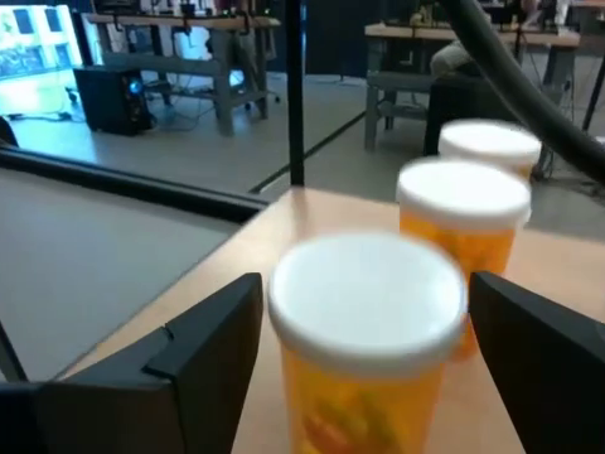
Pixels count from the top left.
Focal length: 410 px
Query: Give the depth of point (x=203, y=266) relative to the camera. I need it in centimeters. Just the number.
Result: 21
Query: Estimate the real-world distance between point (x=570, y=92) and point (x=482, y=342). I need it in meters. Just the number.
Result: 3.23
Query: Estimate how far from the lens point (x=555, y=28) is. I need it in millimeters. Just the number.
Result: 2322
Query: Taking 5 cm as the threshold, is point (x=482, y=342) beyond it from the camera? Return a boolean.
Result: True
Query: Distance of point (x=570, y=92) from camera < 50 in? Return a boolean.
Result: False
